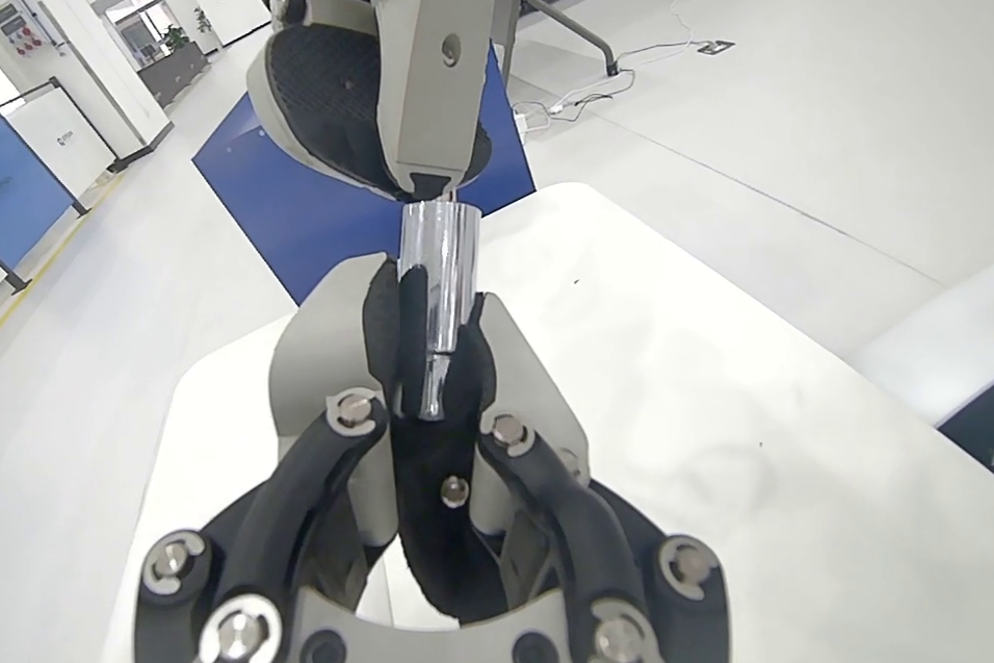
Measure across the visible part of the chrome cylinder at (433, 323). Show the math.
True size ≈ 4.9 cm
Endpoints: (427, 419), (442, 200)
Apparent size = √((442 - 427)² + (419 - 200)²) = 220 px
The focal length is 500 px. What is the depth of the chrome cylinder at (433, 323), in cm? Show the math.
Distance from the camera = focal length × true size / apparent size = 500 × 4.9 / 220 = 11.1 cm
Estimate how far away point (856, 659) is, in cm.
21.8
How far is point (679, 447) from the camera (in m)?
0.335
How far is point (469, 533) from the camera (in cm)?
10.2
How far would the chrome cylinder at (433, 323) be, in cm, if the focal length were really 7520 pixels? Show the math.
Distance from the camera = focal length × true size / apparent size = 7520 × 4.9 / 220 = 167.5 cm
